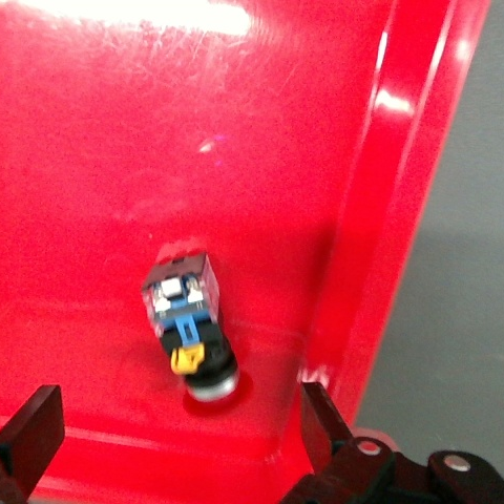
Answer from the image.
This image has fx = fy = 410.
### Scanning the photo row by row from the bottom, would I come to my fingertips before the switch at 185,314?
yes

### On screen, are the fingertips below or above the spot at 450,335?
below

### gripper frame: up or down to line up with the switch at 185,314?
up

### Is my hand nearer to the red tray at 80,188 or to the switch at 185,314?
the switch

